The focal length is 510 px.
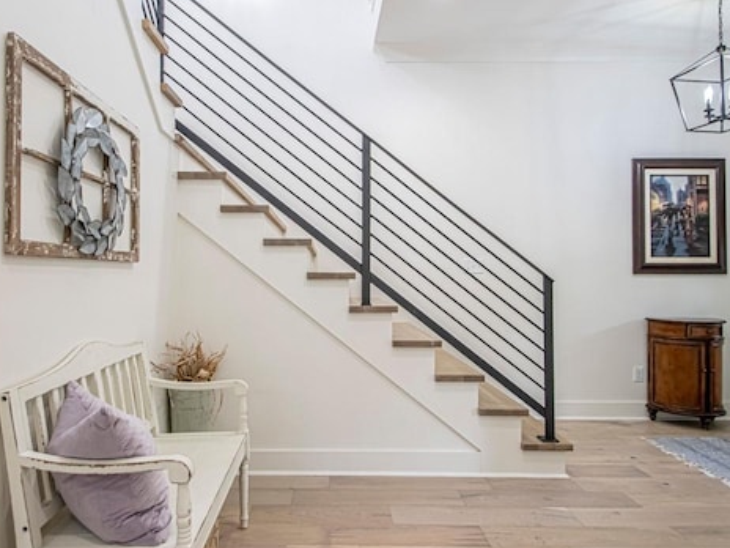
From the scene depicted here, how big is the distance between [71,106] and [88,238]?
0.47 metres

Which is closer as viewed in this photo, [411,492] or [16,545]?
[16,545]

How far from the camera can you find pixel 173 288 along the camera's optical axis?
2981 millimetres

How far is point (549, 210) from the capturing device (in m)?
4.45

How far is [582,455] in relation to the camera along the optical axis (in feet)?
11.6

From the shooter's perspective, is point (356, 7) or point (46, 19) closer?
point (46, 19)

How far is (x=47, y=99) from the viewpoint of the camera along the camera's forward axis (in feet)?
5.29

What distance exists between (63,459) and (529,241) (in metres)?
3.87

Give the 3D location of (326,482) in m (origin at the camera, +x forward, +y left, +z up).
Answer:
(2.91, 0.23, -1.21)

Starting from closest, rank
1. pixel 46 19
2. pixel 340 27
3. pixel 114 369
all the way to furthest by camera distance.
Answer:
pixel 46 19 < pixel 114 369 < pixel 340 27

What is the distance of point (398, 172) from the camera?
14.0ft

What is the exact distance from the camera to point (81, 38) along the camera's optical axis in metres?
1.90

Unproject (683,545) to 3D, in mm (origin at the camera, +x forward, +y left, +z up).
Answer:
(2381, -1424, -1224)

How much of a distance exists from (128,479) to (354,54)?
3740 mm

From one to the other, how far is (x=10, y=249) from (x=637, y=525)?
9.57 feet

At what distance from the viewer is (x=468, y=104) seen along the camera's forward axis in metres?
4.37

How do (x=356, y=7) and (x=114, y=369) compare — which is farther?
(x=356, y=7)

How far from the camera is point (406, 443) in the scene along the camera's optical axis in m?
3.07

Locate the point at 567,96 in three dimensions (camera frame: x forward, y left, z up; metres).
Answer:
(4.46, -1.69, 1.49)

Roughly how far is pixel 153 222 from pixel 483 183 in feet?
9.09

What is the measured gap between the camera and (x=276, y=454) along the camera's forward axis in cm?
302

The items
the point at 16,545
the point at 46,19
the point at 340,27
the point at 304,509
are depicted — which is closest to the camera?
the point at 16,545

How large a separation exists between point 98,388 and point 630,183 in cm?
434
